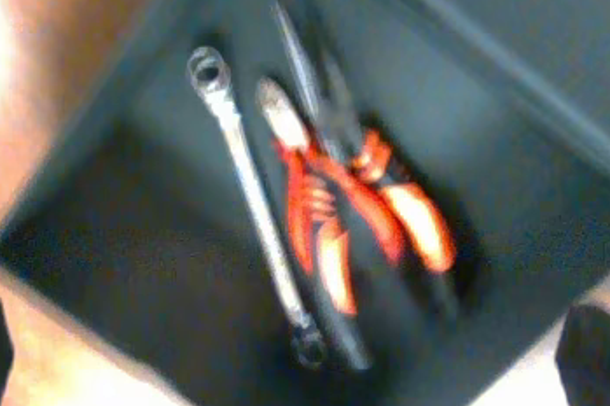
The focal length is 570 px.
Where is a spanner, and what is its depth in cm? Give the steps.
Location: (208, 70)
Endpoints: (199, 47), (321, 364)
Apparent span = √((321 - 199)² + (364 - 47)²) = 340 px
Physical span ≈ 17.5 cm
Depth = focal length × physical span / apparent span = 570 × 17.5 / 340 = 29.3 cm
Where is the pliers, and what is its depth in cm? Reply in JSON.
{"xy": [352, 188], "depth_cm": 27.0}
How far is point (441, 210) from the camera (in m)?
0.276
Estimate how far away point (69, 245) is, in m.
0.247
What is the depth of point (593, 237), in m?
0.232
